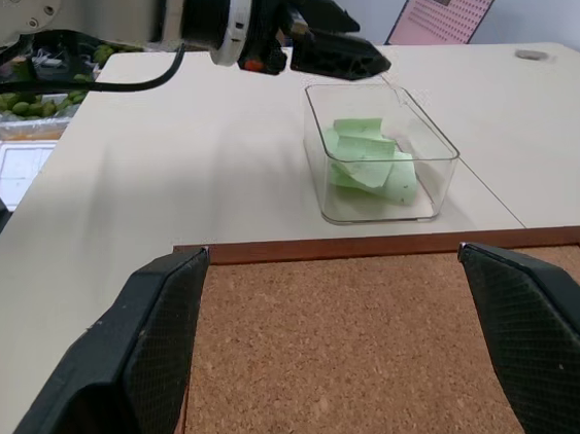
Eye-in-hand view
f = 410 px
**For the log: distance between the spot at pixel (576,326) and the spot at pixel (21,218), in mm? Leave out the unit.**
354

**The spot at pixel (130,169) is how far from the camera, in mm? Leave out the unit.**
364

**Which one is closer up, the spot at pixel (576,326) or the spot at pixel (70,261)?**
spot at pixel (576,326)

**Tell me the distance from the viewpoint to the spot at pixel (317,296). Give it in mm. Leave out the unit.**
237

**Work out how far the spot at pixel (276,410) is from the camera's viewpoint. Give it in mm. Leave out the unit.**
183

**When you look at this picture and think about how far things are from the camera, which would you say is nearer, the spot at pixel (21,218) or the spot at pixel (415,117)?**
spot at pixel (21,218)

